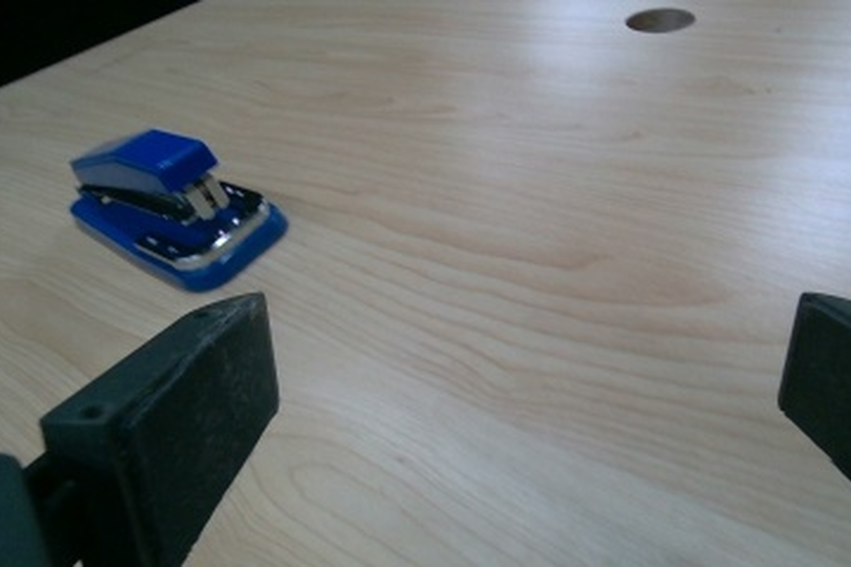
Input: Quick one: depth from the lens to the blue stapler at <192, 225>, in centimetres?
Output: It's roughly 24.2 centimetres from the lens.
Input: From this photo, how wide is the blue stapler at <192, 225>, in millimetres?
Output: Roughly 92 millimetres.
